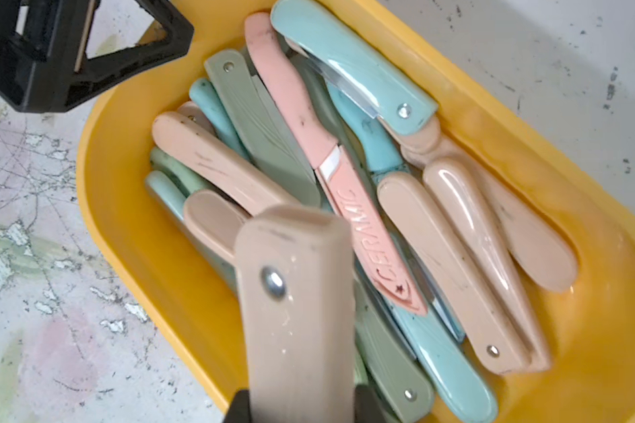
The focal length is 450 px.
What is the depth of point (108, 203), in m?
0.23
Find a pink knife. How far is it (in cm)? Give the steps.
Position in the image: (330, 158)
Edges: (255, 23), (410, 311)
Size in pixels = √((410 - 255)² + (311 - 23)²) = 327 px
Physical size ≈ 16.1 cm
Depth = focal length × physical size / size in pixels = 450 × 16.1 / 327 = 22.2 cm
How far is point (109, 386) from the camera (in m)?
0.29
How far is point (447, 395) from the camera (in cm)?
21.6
